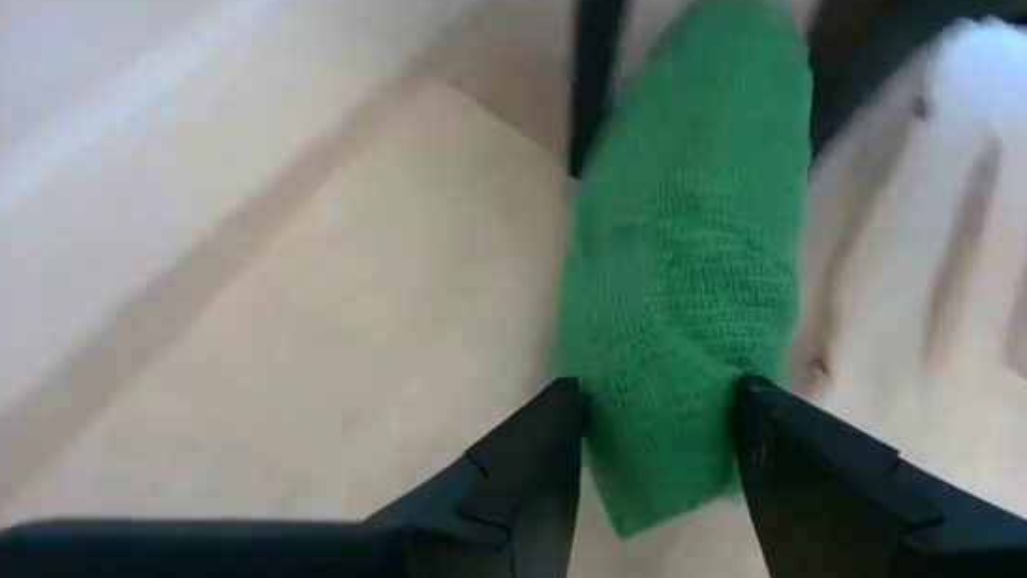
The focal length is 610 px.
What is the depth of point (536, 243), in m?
0.145
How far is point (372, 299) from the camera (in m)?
0.129
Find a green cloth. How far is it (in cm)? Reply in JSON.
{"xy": [680, 297], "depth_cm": 11.0}
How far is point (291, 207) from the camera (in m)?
0.131
